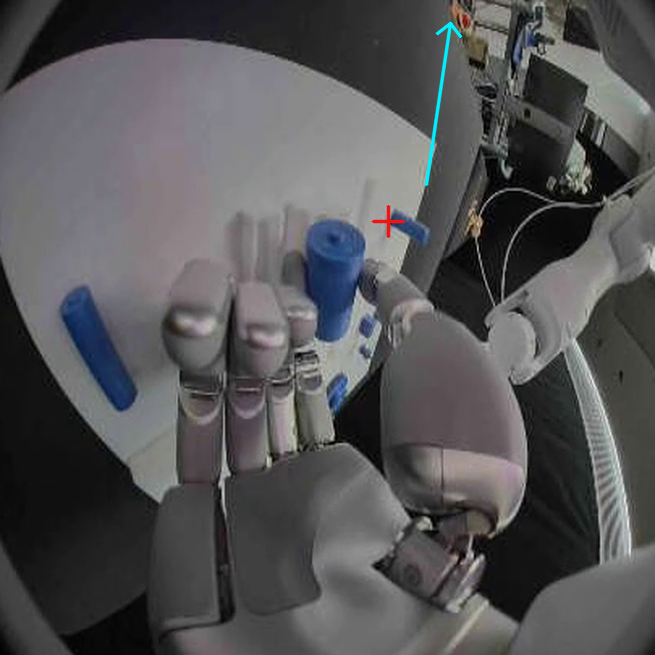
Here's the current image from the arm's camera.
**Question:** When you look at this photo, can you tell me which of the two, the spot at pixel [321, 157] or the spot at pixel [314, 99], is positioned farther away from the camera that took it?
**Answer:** the spot at pixel [321, 157]

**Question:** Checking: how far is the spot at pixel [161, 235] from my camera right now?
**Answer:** about 75 mm

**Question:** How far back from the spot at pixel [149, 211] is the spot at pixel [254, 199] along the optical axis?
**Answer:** about 36 mm

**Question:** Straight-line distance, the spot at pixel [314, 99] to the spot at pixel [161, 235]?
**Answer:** about 97 mm

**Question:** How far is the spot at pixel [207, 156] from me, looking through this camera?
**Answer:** about 74 mm

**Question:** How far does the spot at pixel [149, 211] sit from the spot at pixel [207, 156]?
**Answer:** about 31 mm

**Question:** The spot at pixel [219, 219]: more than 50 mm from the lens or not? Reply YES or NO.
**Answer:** YES

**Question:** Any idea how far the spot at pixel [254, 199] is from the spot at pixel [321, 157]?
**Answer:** about 48 mm

